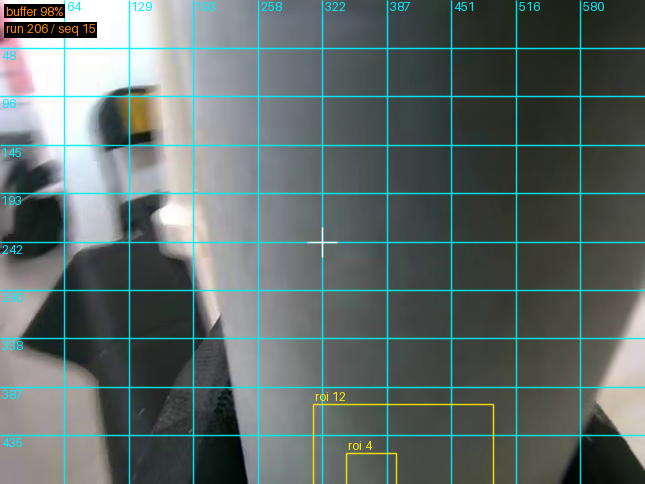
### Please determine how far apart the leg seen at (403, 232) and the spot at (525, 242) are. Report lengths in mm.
Approximately 13 mm.

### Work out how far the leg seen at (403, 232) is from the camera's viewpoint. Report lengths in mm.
Approximately 42 mm.

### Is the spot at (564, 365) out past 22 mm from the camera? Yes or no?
Yes.

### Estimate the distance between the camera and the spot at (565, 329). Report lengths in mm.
Approximately 48 mm.

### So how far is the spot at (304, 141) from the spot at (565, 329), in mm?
Approximately 37 mm.

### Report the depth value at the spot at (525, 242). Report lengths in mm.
Approximately 42 mm.

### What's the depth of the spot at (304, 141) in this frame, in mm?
Approximately 42 mm.

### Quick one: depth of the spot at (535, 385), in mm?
Approximately 51 mm.

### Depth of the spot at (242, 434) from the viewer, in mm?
Approximately 64 mm.

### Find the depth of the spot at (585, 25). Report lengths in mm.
Approximately 36 mm.

